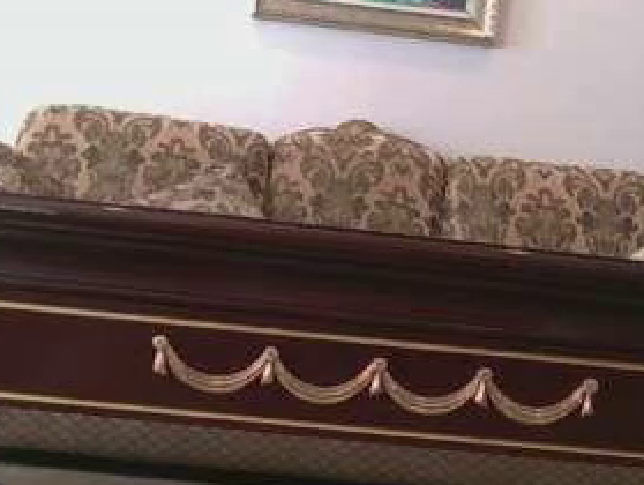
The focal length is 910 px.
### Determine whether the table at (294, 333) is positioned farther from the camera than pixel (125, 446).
no

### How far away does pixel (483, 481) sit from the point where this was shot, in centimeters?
The range from the camera to pixel (483, 481) is 203.3 cm.

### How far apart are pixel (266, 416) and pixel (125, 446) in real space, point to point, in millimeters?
The segment joining pixel (266, 416) and pixel (125, 446) has a length of 1218 mm.

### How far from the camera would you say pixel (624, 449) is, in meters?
From the lens, pixel (624, 449) is about 0.909 m away.

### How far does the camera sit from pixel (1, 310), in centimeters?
From the viewpoint of this photo, pixel (1, 310) is 89.5 cm away.

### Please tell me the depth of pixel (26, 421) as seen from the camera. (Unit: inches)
The estimated depth of pixel (26, 421) from the camera is 78.6 in.

